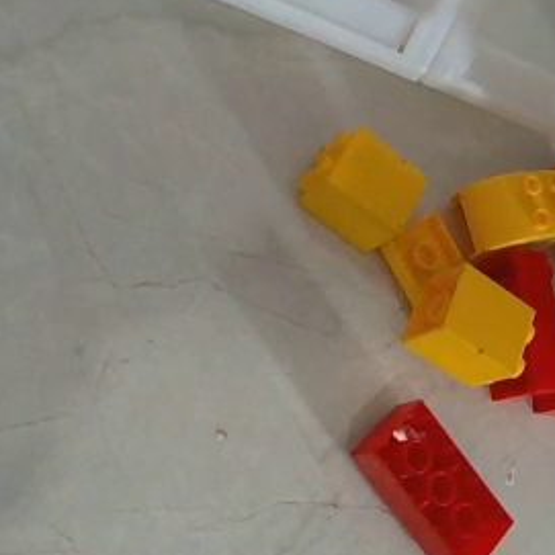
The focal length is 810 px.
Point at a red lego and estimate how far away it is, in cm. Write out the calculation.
Location: (414, 465)
Edge pixels: (397, 519), (469, 465)
Size in pixels = √((469 − 397)² + (519 − 465)²) = 90 px
Physical size ≈ 3.6 cm
Depth = focal length × physical size ÷ size in pixels = 810 × 3.6 ÷ 90 = 32.4 cm
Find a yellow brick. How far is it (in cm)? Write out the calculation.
Location: (361, 187)
Edge pixels: (319, 156), (406, 221)
Size in pixels = √((406 − 319)² + (221 − 156)²) = 109 px
Physical size ≈ 4.5 cm
Depth = focal length × physical size ÷ size in pixels = 810 × 4.5 ÷ 109 = 33.4 cm
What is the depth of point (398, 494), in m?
0.311
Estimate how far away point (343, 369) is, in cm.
33.5
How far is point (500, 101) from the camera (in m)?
0.386
